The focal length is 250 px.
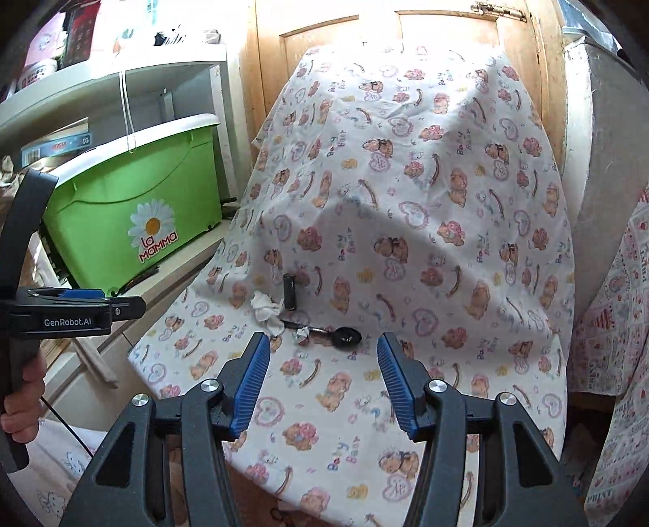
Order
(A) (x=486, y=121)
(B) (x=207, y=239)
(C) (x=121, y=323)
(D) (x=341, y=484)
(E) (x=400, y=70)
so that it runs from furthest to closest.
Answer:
(B) (x=207, y=239) > (C) (x=121, y=323) > (E) (x=400, y=70) > (A) (x=486, y=121) > (D) (x=341, y=484)

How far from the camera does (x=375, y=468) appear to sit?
0.549 ft

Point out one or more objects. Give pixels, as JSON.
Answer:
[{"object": "wooden door", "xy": [446, 32]}]

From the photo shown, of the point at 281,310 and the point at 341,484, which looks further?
the point at 281,310

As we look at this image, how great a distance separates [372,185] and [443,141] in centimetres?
10.7

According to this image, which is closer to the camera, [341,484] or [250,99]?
[341,484]

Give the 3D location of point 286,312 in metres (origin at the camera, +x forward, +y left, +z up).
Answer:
(0.338, 0.051, -0.054)

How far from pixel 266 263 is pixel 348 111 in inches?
9.55

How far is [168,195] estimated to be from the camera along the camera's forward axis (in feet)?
1.36

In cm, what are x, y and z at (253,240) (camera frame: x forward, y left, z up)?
(34.1, 10.0, 4.7)

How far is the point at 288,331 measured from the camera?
1.036 ft

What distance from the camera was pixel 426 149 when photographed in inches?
9.69

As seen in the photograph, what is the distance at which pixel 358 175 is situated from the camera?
252mm

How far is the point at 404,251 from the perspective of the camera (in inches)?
9.51

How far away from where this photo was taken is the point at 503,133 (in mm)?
226

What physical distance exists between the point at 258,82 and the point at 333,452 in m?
0.80

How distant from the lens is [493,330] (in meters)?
0.23

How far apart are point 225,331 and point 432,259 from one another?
277 millimetres
